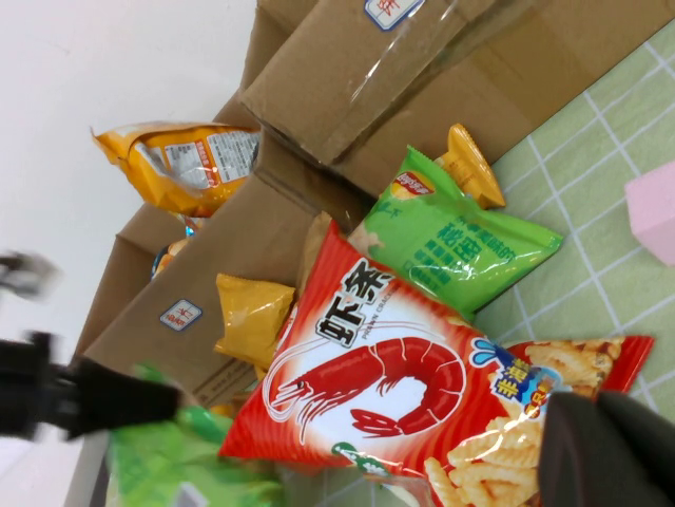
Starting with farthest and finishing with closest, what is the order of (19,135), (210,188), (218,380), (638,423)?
(19,135) > (218,380) > (210,188) > (638,423)

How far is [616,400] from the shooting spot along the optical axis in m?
0.110

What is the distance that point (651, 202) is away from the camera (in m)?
0.334

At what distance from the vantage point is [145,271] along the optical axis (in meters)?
0.754

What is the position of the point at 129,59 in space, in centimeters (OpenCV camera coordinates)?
(-20.9, -21.2, 65.4)

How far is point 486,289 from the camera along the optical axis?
416 mm

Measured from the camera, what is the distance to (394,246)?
428mm

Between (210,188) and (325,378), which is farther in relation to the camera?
(210,188)

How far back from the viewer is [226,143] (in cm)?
54.5

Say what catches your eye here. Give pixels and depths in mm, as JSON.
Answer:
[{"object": "red shrimp snack bag", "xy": [369, 392], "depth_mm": 339}]

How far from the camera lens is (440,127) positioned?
0.485 metres

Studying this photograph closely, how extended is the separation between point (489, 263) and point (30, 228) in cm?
57.7

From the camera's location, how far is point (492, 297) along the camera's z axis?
0.425 m

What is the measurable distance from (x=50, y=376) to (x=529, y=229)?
0.312m

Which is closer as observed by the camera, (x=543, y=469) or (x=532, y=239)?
(x=543, y=469)

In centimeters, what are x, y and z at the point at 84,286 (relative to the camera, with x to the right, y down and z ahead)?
(-31.9, 2.3, 81.9)

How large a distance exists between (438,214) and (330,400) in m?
0.154

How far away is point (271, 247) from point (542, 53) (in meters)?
0.248
